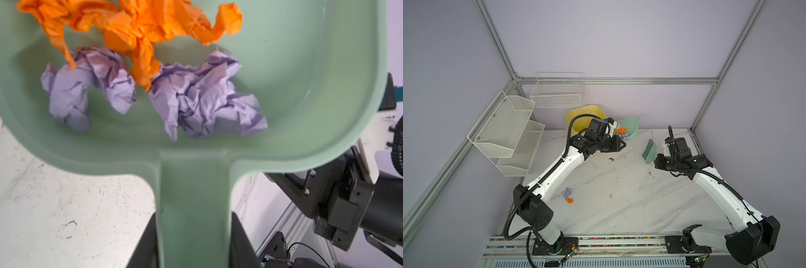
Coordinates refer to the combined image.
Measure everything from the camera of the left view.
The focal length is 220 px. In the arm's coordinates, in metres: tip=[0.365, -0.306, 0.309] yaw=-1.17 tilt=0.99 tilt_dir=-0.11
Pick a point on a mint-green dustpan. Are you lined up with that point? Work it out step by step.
Mint-green dustpan: at (293, 27)
Where the gripper would land if it went straight down: (70, 200)
Error right in the picture ≈ 0.020 m
Error up in the picture ≈ 0.077 m
Picture right, in the arm's axes = (cos(yaw), sin(yaw)) = (cos(-1.17), sin(-1.17)) = (0.390, -0.921)
Picture up, in the arm's axes = (-sin(yaw), cos(yaw)) = (0.921, 0.390)
Move = error right * picture right + error up * picture up = 0.020 * (0.390, -0.921) + 0.077 * (0.921, 0.390) = (0.079, 0.012) m
New position = tip + move = (0.365, -0.306) + (0.079, 0.012) = (0.444, -0.294) m
Distance to move = sqrt(0.079^2 + 0.012^2) = 0.080 m
Lined up (within 0.02 m)? 0.080 >= 0.02, so no
